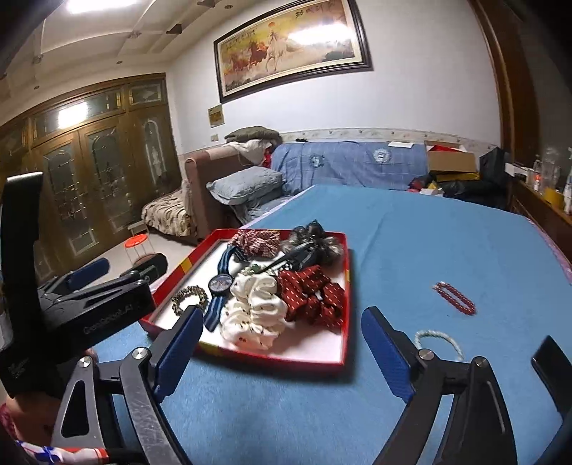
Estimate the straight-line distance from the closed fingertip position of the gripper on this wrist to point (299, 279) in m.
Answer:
0.12

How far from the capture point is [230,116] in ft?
7.97

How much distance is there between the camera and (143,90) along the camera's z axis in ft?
7.88

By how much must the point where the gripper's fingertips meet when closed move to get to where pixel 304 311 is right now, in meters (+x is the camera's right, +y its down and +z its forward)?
(0.023, 0.035, 0.106)

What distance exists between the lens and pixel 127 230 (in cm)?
288.0

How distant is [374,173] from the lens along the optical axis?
4.999ft

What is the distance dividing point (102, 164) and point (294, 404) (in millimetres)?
3698

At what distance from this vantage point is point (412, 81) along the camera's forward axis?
46.68 inches

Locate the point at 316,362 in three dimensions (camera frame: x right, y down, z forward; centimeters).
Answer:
(3.1, 10.4, 17.7)

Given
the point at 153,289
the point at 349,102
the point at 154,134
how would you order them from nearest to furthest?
the point at 153,289 → the point at 349,102 → the point at 154,134

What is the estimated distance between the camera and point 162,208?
2.41 metres

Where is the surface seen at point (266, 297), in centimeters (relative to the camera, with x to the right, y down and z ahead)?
(-1.7, 5.3, 22.6)

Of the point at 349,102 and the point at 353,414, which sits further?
the point at 349,102

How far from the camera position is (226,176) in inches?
74.18

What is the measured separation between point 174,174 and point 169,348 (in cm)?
406.4

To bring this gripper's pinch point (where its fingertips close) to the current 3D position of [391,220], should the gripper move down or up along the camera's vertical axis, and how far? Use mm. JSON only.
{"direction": "up", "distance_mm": 100}

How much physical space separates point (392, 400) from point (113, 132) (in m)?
3.92

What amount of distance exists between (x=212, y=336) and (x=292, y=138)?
2276 millimetres

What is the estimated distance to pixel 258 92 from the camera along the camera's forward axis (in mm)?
2049

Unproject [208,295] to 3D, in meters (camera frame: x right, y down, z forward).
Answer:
(-0.109, 0.073, 0.310)

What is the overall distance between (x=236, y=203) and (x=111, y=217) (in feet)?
8.10

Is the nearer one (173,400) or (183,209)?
(173,400)

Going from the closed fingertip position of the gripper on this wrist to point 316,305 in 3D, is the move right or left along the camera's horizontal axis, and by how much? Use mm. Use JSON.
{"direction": "right", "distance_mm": 37}

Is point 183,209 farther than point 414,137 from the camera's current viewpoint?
Yes

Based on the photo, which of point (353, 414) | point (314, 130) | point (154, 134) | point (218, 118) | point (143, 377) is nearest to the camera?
point (143, 377)

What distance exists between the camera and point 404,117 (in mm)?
1407

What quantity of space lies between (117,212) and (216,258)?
340.1cm
